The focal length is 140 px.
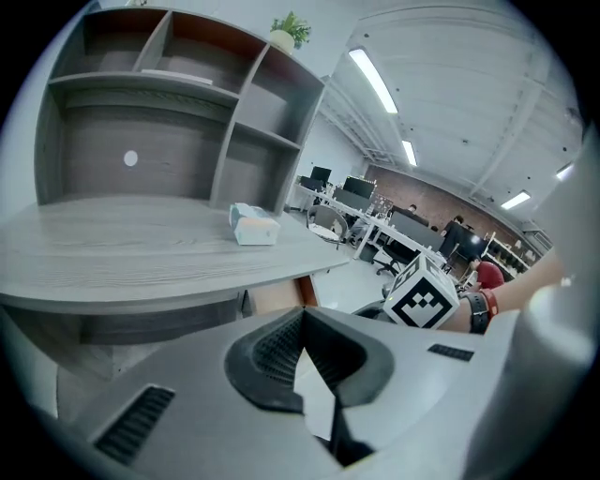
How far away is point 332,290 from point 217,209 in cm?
141.7

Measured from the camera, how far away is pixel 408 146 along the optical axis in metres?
2.36

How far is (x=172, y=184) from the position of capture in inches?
14.63

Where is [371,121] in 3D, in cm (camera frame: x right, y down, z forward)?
(163.1, -266.9, 249.4)

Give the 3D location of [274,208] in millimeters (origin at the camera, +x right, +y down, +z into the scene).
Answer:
(-110, -126, 589)

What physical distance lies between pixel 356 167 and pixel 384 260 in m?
3.49

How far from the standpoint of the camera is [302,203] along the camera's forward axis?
12.670 feet

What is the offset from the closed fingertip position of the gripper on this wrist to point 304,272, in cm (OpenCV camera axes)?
(0.0, 1.5, 16.9)

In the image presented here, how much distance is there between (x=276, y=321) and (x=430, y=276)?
0.478 ft

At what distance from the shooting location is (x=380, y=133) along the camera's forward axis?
2.83 metres

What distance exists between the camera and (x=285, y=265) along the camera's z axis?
0.906 ft

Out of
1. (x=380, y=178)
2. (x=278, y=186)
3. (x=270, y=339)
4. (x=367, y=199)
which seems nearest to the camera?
(x=270, y=339)

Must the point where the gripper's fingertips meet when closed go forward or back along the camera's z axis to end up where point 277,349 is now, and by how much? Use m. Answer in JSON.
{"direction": "back", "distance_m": 0.038}

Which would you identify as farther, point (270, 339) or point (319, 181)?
point (319, 181)

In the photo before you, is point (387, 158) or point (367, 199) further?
point (387, 158)

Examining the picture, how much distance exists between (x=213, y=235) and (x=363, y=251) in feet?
8.44

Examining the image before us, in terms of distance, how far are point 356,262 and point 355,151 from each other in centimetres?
390.5

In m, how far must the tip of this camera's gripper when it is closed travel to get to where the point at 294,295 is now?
0.30

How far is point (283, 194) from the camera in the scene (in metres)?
0.55

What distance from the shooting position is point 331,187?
282.1cm

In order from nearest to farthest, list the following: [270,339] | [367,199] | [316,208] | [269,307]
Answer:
1. [270,339]
2. [269,307]
3. [316,208]
4. [367,199]

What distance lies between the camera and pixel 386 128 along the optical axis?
2503 mm

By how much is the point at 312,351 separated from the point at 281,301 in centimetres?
28.2

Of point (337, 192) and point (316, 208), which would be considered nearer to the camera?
point (316, 208)

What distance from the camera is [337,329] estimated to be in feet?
0.23

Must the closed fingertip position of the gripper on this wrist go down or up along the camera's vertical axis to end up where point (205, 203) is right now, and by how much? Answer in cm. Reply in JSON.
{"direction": "up", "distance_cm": 16.7}

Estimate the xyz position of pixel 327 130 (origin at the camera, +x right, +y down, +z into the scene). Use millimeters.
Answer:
(743, -2913, 3273)
